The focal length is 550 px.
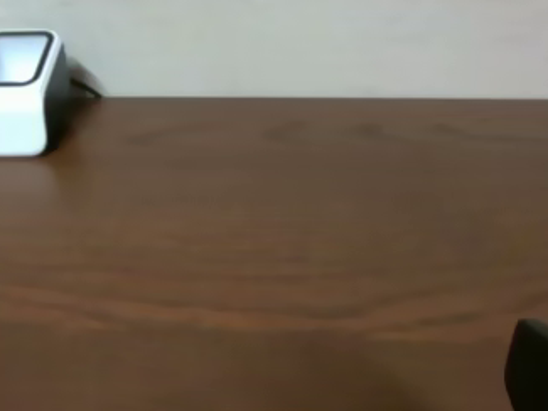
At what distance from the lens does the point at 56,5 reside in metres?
0.548

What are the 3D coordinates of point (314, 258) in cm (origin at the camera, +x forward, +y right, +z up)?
(37.9, 2.6, -3.6)

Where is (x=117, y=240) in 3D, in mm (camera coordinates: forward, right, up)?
(391, -115, -25)

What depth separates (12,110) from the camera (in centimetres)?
45.5

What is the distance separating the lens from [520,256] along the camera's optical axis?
0.388 m

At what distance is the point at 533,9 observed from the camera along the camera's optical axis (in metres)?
0.566

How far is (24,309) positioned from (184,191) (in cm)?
16.1

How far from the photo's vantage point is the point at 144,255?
37.7 cm

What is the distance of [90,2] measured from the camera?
0.548m

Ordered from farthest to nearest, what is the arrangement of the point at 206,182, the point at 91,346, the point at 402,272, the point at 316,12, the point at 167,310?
the point at 316,12, the point at 206,182, the point at 402,272, the point at 167,310, the point at 91,346

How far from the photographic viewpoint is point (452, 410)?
0.286 m

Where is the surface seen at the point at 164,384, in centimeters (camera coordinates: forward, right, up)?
(29.0, -5.9, -9.5)

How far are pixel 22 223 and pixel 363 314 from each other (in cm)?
25.9

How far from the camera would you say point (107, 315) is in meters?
0.329

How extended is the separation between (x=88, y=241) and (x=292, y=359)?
0.175 m

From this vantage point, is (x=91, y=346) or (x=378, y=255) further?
(x=378, y=255)

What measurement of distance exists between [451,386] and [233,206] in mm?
202

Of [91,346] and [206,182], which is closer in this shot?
[91,346]

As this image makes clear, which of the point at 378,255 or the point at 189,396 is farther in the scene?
the point at 378,255

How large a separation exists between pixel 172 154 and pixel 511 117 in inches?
13.48

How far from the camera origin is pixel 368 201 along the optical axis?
1.437 ft

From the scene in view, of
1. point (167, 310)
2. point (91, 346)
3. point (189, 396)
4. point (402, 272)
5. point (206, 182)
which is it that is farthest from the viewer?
point (206, 182)

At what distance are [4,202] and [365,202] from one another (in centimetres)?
29.0
